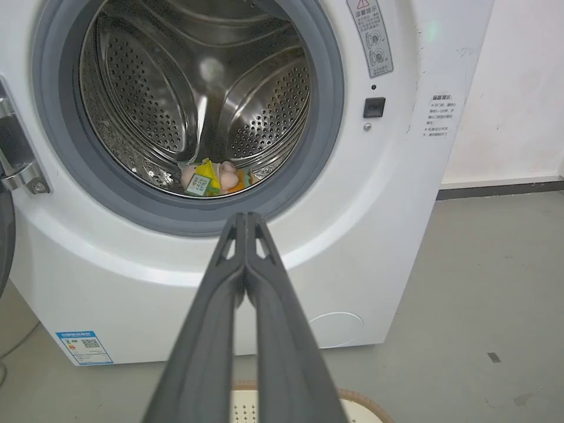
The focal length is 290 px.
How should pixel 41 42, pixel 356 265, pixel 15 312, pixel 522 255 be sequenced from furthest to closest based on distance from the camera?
pixel 522 255 → pixel 15 312 → pixel 356 265 → pixel 41 42

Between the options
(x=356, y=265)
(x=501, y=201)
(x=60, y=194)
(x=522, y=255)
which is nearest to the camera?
(x=60, y=194)

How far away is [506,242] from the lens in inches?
34.54

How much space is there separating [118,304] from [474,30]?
0.574m

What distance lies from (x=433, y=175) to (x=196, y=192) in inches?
14.26

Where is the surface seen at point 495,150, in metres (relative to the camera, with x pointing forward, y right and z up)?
(0.986, 0.696, 0.201)

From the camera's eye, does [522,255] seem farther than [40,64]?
Yes

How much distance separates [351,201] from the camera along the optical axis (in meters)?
0.401

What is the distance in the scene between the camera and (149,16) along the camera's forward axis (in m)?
0.549

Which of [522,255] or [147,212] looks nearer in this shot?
[147,212]

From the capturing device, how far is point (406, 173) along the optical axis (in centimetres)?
36.7

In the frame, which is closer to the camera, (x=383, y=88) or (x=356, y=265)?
(x=383, y=88)

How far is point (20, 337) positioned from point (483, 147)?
4.590 feet

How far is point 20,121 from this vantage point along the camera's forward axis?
0.282 m

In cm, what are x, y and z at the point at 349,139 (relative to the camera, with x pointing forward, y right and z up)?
(35.5, 8.0, 8.7)

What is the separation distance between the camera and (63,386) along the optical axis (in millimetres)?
520

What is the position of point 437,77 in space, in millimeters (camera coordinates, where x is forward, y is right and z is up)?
(307, 161, 139)

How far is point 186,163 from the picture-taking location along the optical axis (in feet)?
2.409

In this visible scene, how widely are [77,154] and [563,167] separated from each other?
144.9 cm

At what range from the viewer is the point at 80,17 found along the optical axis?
0.248 m

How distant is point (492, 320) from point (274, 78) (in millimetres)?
727

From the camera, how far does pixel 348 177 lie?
1.258ft

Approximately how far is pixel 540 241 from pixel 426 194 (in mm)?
755
